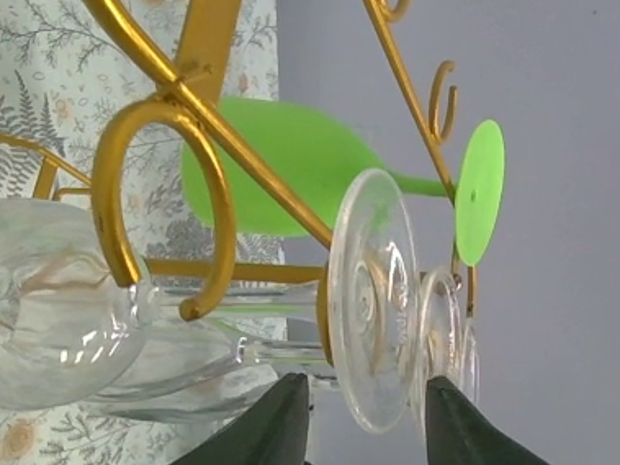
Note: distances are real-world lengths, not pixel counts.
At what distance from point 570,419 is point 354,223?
2.578 ft

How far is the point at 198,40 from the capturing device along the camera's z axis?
0.11 m

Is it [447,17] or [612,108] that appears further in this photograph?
[447,17]

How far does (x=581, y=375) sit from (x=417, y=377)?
2.236 ft

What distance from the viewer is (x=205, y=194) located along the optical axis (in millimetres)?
378

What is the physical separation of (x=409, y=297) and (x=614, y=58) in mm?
661

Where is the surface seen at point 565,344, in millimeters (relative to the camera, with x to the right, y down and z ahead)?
(338, 147, 803)

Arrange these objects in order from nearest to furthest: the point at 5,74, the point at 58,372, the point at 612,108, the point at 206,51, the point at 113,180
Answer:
1. the point at 113,180
2. the point at 206,51
3. the point at 58,372
4. the point at 5,74
5. the point at 612,108

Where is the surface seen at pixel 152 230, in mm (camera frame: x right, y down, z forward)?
(-148, -1, 629)

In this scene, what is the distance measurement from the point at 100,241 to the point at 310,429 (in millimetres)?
960

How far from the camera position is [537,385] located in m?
0.83

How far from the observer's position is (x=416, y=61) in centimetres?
83.8

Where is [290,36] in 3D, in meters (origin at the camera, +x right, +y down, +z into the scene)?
(-0.024, -0.266, 0.911)

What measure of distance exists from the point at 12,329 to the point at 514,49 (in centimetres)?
72.2

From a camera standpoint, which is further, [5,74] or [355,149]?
[5,74]

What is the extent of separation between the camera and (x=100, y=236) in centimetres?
9.1

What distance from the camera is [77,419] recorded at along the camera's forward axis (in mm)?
544

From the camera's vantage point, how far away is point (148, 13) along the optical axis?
618mm

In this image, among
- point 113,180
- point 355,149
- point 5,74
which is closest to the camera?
point 113,180

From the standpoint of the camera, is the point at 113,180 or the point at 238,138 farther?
the point at 238,138

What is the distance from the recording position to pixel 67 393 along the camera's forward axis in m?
0.21

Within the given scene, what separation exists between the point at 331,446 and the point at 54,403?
0.83 m

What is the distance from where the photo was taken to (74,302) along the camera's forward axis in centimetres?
20.0
